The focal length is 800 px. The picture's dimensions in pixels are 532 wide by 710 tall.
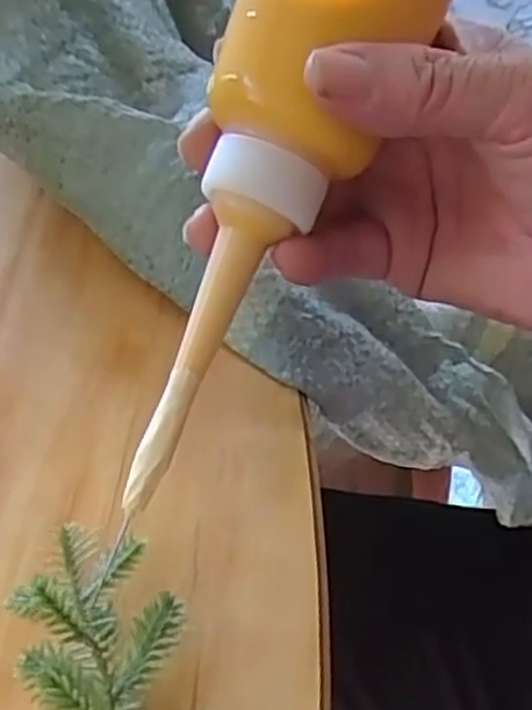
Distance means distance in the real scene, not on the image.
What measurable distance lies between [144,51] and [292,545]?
25.2cm

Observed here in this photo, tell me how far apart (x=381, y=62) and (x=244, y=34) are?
1.36 inches

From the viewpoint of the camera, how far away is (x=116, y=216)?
28.0cm

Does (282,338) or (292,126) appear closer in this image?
(292,126)

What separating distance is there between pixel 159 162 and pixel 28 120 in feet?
0.166

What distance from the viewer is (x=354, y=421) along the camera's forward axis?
0.270 metres

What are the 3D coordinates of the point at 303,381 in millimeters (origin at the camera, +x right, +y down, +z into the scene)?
(13, 9, 257)

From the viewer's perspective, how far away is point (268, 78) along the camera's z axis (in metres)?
0.187

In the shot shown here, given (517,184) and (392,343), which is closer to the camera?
(517,184)

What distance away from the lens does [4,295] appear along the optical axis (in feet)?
0.958

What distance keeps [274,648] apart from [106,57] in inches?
11.08

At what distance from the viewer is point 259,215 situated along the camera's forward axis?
0.192 meters

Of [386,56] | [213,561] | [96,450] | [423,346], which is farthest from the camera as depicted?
[423,346]

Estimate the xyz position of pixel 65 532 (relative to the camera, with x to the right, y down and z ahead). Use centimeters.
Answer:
(-5.3, 4.7, 21.7)

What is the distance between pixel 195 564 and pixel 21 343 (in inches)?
4.07

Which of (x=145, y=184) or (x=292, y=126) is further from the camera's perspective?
(x=145, y=184)

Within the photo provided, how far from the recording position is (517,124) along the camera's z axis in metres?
0.183

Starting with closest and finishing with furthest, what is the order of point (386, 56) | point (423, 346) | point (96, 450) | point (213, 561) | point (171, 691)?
point (386, 56), point (171, 691), point (213, 561), point (96, 450), point (423, 346)

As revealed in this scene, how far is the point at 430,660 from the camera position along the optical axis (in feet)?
1.082

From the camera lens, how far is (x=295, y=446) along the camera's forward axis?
24.3 cm

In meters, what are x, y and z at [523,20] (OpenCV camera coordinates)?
(0.570, -0.740, 1.726)

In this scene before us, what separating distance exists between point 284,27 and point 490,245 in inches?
3.32

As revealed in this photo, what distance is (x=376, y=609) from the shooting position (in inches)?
13.36
